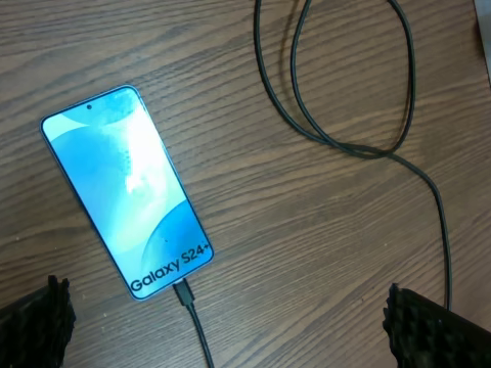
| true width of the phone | 73 mm. |
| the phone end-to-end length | 156 mm. |
